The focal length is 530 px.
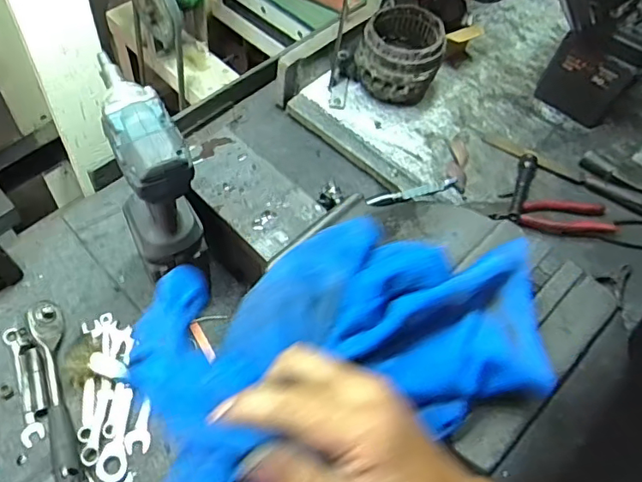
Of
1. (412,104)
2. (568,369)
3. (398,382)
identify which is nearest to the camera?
(398,382)

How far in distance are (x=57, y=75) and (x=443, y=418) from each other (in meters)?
0.682

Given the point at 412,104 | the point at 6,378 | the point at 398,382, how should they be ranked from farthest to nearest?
the point at 412,104 > the point at 6,378 > the point at 398,382

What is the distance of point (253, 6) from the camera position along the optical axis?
1.247 metres

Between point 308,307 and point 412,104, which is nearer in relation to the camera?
point 308,307

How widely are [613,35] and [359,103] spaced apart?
0.373 m

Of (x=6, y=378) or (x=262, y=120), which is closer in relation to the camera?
(x=6, y=378)

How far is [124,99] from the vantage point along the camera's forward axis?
18.43 inches

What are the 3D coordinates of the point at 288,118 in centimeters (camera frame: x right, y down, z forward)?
(-6.0, -21.9, 92.5)

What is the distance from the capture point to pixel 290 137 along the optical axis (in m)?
0.908

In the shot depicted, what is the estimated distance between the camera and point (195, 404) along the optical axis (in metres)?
0.304

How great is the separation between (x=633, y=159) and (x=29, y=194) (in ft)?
5.010

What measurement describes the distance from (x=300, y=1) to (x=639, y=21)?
0.676 m

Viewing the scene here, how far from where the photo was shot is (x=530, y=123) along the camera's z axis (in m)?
0.945

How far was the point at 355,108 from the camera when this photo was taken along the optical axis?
2.987 ft

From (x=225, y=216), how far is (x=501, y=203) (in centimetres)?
41.8

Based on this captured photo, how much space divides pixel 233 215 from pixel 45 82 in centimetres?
37.8

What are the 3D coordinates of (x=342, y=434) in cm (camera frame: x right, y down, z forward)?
(0.8, 9.6, 28.6)

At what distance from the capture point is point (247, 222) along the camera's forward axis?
24.65 inches

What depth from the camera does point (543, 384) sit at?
1.342 ft

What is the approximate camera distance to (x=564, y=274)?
1.606 feet

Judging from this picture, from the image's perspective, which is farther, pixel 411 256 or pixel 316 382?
pixel 411 256

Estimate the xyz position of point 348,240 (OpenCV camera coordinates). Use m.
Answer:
(0.020, -0.002, 0.439)
